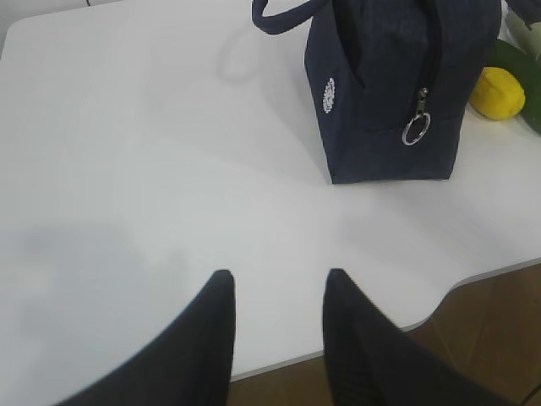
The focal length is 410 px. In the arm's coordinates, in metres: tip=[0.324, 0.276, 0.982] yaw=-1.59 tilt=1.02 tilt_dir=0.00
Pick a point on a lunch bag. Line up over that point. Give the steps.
Lunch bag: pixel (388, 85)
Where the gripper would land: below the image
Offset right in the image ≈ 0.083 m
Offset up in the image ≈ 0.213 m
Image right, in the arm's axes = (cos(yaw), sin(yaw)) = (cos(-1.59), sin(-1.59)) = (-0.019, -1.000)
Image up, in the arm's axes = (-sin(yaw), cos(yaw)) = (1.000, -0.019)
Move = offset right · image right + offset up · image up = 0.083 · (-0.019, -1.000) + 0.213 · (1.000, -0.019) = (0.211, -0.087) m
Target = tip + move = (0.324, 0.276) + (0.211, -0.087) = (0.535, 0.189) m
Distance to move = √(0.211² + (-0.087)²) = 0.228 m
Lined up before moving (within 0.02 m)? 0.228 ≥ 0.02, so no
